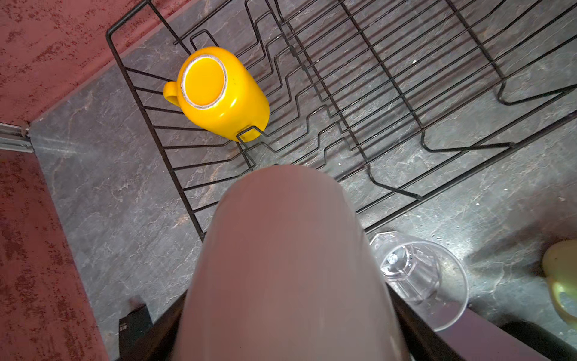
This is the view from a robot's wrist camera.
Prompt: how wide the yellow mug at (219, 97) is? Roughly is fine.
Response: Around 7 centimeters across.

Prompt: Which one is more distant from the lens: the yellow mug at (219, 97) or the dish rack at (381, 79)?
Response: The dish rack.

